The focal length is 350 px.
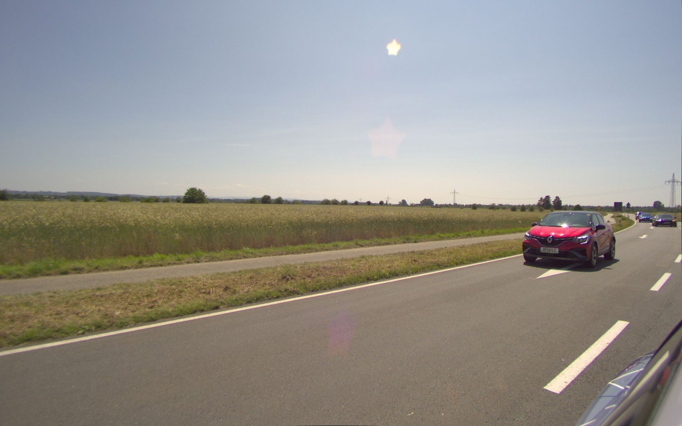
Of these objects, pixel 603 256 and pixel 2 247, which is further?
pixel 603 256

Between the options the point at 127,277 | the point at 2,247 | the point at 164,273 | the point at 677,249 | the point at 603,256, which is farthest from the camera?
the point at 677,249

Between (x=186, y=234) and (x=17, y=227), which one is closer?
(x=17, y=227)

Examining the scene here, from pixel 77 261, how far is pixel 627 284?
13.7m

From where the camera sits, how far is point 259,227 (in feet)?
47.7

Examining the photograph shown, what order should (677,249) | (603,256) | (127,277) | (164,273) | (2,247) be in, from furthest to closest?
(677,249) > (603,256) > (2,247) > (164,273) > (127,277)

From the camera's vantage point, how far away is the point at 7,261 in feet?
31.7

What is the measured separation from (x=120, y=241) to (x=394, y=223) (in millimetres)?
13605

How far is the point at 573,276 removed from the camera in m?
8.24

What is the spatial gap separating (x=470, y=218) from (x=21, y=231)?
80.1 feet

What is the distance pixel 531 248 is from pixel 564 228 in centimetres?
103

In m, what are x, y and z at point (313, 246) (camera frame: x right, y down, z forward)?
(-0.91, 1.46, 14.11)

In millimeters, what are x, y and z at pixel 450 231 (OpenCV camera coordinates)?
(7186, 1408, 22237)

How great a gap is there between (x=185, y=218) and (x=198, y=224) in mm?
724

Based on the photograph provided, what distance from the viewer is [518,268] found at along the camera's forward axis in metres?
9.54

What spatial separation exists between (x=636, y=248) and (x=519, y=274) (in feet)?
34.2

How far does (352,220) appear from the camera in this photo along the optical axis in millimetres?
18020

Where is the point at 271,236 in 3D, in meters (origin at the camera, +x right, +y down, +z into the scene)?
(-2.74, 1.14, 14.98)

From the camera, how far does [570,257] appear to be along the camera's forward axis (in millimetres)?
9674

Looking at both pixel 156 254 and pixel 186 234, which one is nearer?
pixel 156 254

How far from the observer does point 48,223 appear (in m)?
10.6

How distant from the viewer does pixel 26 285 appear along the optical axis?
7.48 m

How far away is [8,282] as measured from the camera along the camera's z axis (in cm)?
787
